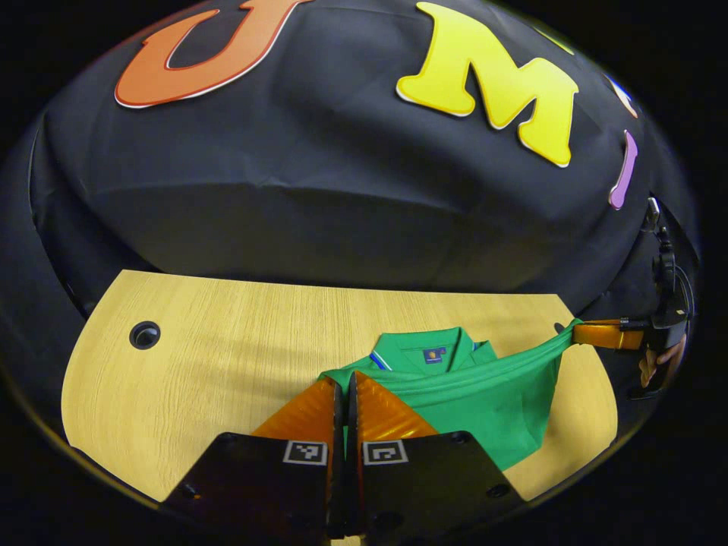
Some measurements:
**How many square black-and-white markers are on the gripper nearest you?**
Two markers.

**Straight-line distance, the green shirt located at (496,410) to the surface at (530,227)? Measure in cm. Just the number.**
36.8

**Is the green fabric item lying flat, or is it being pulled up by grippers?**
It is being held and stretched between two grippers.

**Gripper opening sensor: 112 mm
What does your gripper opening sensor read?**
112 mm

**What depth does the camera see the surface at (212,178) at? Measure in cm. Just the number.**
25.4

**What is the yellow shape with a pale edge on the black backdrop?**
It is a letter M.

